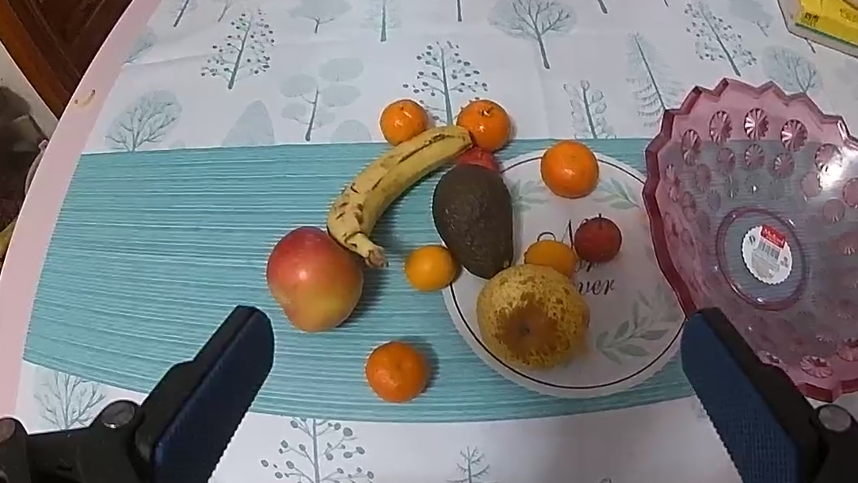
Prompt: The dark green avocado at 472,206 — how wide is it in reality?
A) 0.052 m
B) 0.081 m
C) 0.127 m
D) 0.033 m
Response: A

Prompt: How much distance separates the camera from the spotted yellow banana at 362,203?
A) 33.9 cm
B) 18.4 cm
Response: A

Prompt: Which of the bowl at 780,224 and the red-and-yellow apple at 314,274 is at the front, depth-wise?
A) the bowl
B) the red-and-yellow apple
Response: B

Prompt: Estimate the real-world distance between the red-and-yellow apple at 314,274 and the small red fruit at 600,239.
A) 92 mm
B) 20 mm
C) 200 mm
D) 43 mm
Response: C

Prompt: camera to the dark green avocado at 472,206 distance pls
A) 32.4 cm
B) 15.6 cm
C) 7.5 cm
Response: A

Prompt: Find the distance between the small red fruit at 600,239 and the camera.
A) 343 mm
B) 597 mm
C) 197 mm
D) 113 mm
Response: A

